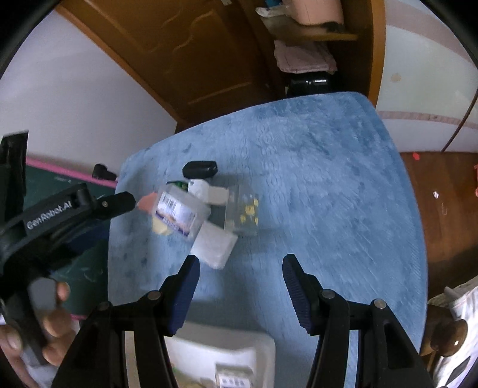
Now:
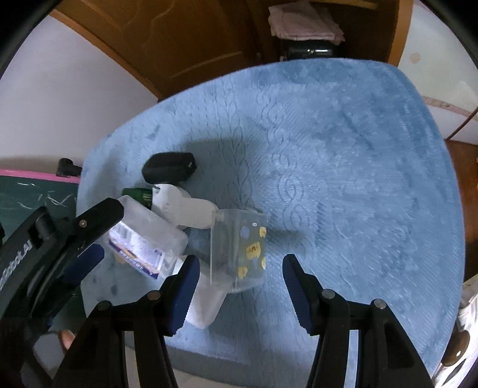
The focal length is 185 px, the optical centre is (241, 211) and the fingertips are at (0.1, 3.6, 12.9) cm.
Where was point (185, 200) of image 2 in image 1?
[211, 188]
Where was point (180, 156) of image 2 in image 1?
[209, 163]
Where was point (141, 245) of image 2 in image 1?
[181, 211]
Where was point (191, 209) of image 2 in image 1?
[214, 192]
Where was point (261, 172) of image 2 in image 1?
[257, 172]
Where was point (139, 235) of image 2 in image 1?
[181, 204]
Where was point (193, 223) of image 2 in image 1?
[216, 200]
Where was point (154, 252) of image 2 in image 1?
[189, 215]
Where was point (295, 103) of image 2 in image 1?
[280, 130]
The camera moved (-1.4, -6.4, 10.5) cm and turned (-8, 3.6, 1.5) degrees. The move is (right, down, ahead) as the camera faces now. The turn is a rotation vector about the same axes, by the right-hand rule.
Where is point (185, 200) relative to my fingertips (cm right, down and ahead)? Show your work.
Same point in image 1: (211, 188)
Lens distortion: small
Corrected for the turn = (211, 188) rotated by (8, -3.6, -1.5) degrees = (197, 162)
Parallax in y = 162 - 200 = -38 px
Pixels from centre = 162 - 211 = -49 px
Depth = (focal length * move down - pixels from centre * move ahead) / parallax = (185 * (-6.4) - (-49) * 10.5) / (-38) = (-1184 - (-514.5)) / (-38) = -669.5 / (-38) = 17.6 cm
Right of the camera ≈ -5.5 cm
Down from the camera ≈ -1.0 cm
From the fingertips = (right, down, depth) - fingertips = (-5.5, -1.0, 17.6) - (0.1, 3.6, 12.9) = (-5.6, -4.6, 4.7) cm
Between the fingers? no
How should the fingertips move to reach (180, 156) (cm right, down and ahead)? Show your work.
Same point in image 1: (209, 163)
Lens distortion: too large to triangulate
Depth ≈ 17.8 cm
Right of the camera ≈ -6.3 cm
Down from the camera ≈ -5.7 cm
From the fingertips = (right, down, depth) - fingertips = (-6.3, -5.7, 17.8) - (0.1, 3.6, 12.9) = (-6.4, -9.3, 4.9) cm
Between the fingers? no
